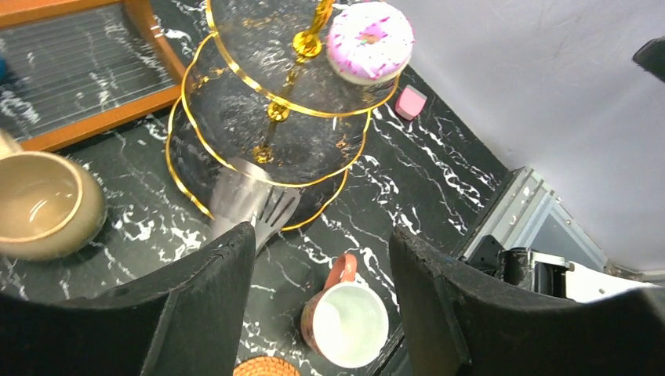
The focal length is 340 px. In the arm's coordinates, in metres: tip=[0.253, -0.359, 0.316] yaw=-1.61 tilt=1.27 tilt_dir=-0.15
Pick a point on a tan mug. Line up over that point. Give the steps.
Tan mug: pixel (52, 195)
Spot straight below the gripper: (238, 290)
Error right in the picture ≈ -0.206 m
Error up in the picture ≈ 0.087 m
Picture right, in the arm's axes = (cos(yaw), sin(yaw)) = (cos(-1.61), sin(-1.61)) = (-0.039, -0.999)
Picture up, in the arm's axes = (-sin(yaw), cos(yaw)) = (0.999, -0.039)
Move = error right × picture right + error up × picture up = -0.206 × (-0.039, -0.999) + 0.087 × (0.999, -0.039) = (0.095, 0.202) m
New position = tip + move = (0.253, -0.359) + (0.095, 0.202) = (0.348, -0.157) m
Length of the move = √(0.095² + 0.202²) = 0.223 m
Lined up already (within 0.02 m)? 0.223 ≥ 0.02, so no
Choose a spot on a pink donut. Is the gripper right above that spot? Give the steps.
Pink donut: pixel (370, 35)
Spot straight below the gripper: (238, 290)
Error right in the picture ≈ 0.051 m
Error up in the picture ≈ 0.167 m
Picture right, in the arm's axes = (cos(yaw), sin(yaw)) = (cos(-1.61), sin(-1.61)) = (-0.039, -0.999)
Picture up, in the arm's axes = (-sin(yaw), cos(yaw)) = (0.999, -0.039)
Move = error right × picture right + error up × picture up = 0.051 × (-0.039, -0.999) + 0.167 × (0.999, -0.039) = (0.165, -0.057) m
New position = tip + move = (0.253, -0.359) + (0.165, -0.057) = (0.418, -0.416) m
Length of the move = √(0.165² + (-0.057)²) = 0.175 m
Lined up (within 0.02 m)? 0.175 ≥ 0.02, so no
